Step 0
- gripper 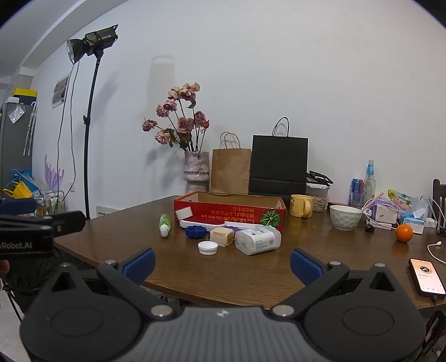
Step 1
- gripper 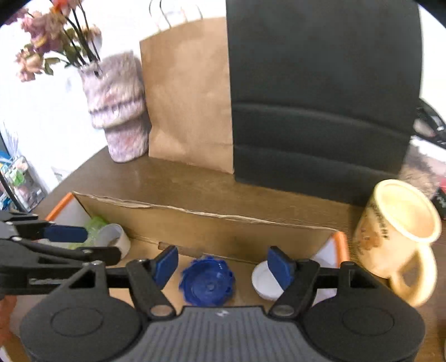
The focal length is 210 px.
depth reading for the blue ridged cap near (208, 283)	7.4 in
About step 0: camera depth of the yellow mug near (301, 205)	29.7 in
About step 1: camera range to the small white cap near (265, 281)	7.4 in
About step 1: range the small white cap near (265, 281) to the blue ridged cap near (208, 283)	2.2 in
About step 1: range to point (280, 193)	12.2 in
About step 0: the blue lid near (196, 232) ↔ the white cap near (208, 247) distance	3.5 in
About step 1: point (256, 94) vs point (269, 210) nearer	point (256, 94)
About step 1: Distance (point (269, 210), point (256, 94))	6.3 in
